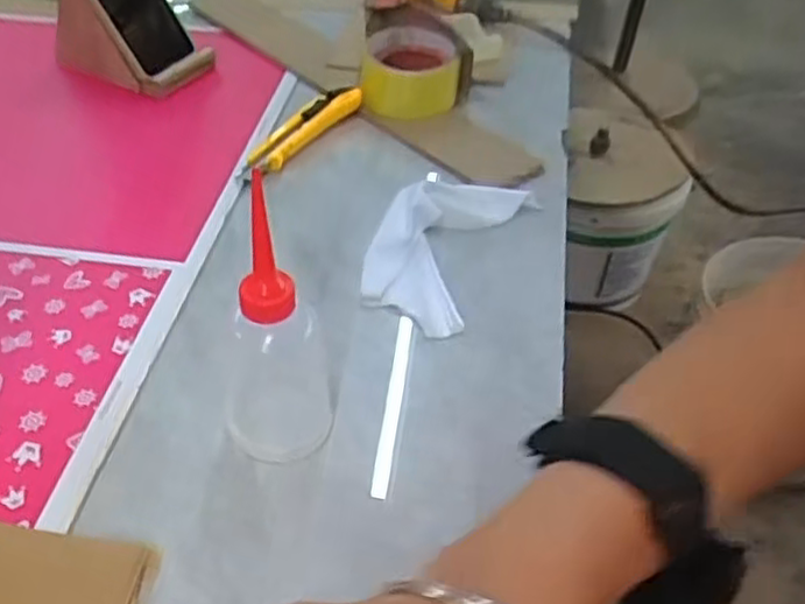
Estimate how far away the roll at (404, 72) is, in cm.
75.4
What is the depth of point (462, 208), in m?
0.585
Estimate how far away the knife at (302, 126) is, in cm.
71.9
